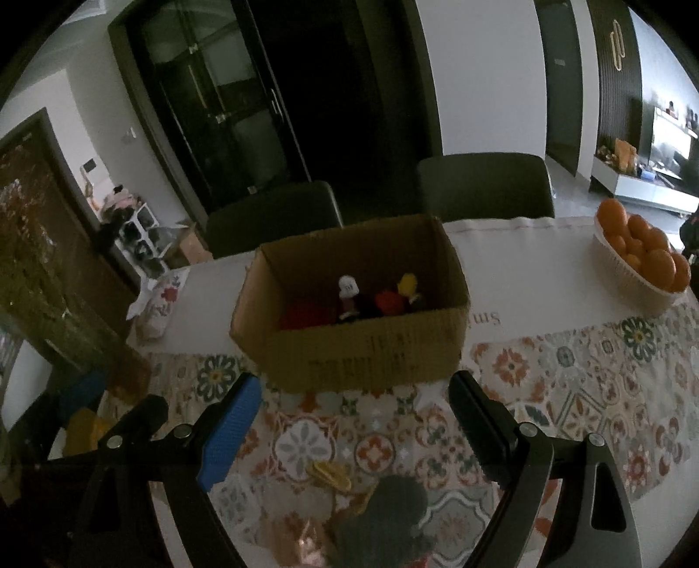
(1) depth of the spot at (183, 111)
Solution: about 1.042 m
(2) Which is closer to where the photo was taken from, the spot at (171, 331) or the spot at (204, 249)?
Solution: the spot at (171, 331)
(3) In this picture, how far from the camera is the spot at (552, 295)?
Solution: about 0.358 m
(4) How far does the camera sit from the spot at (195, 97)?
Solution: about 0.992 m
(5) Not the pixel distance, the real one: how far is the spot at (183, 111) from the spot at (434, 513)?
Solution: about 1.916 m
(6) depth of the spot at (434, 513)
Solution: about 0.219 m
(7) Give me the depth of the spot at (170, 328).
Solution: about 0.527 m
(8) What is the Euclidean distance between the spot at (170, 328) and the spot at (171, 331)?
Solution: about 0.013 m
